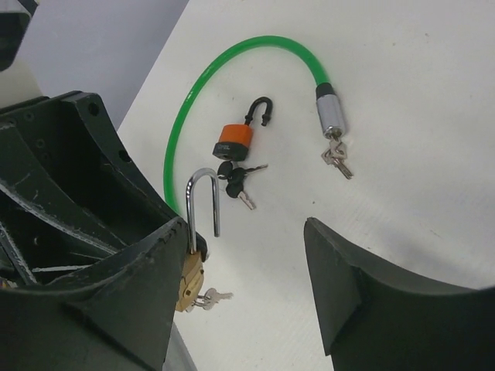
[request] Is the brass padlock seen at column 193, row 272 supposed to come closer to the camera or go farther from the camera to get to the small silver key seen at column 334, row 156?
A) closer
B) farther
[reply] B)
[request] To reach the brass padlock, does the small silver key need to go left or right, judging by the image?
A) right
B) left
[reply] B)
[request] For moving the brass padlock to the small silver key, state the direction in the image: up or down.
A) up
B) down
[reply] A)
